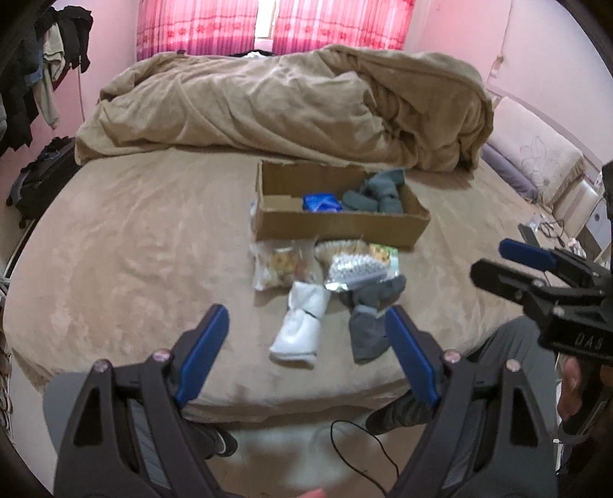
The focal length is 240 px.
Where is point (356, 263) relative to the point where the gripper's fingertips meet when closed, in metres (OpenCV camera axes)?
(0.059, -0.017, 0.134)

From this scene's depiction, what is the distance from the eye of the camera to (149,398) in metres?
0.05

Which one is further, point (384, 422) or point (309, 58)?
point (309, 58)

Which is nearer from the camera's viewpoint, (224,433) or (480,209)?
(224,433)

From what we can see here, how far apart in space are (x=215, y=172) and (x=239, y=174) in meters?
0.05

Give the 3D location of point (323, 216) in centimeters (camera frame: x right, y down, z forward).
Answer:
(2.3, -3.8, 27.9)

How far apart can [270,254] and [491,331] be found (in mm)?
409

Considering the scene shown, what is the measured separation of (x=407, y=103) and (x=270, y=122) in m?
0.34

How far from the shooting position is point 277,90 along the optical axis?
44.7 cm

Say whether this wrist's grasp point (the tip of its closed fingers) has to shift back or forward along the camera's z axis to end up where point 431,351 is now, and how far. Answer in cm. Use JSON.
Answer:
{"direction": "back", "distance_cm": 5.4}

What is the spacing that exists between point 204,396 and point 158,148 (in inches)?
22.16

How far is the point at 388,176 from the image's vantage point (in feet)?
1.26

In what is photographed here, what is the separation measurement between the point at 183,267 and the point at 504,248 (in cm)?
35.8

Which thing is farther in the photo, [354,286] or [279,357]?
[354,286]

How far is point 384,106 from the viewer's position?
0.50 meters

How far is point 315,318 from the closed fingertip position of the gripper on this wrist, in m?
0.12

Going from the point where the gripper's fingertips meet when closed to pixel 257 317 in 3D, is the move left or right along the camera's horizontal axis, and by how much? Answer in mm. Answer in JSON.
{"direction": "left", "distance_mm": 53}

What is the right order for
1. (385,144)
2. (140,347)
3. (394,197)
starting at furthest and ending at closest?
(385,144), (394,197), (140,347)

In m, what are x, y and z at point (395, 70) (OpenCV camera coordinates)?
(0.209, -0.411, 0.399)

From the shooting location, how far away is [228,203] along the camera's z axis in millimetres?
373

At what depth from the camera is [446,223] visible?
17.68 inches

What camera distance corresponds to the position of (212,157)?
0.48 metres

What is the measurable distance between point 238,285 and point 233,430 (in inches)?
21.67

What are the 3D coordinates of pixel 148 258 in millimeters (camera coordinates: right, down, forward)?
(-215, 15, 273)

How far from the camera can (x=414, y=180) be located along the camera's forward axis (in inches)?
22.32

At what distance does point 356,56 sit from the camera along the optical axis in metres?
0.47

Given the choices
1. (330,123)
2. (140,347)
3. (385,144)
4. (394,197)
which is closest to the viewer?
(140,347)
